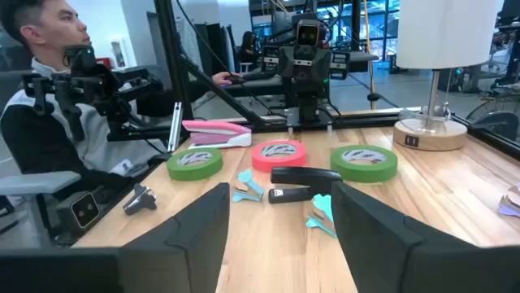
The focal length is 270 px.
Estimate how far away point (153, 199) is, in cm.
44.6
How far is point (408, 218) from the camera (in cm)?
7.3
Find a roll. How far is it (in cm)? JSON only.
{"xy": [378, 171], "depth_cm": 45.1}
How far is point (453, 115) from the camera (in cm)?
66.2
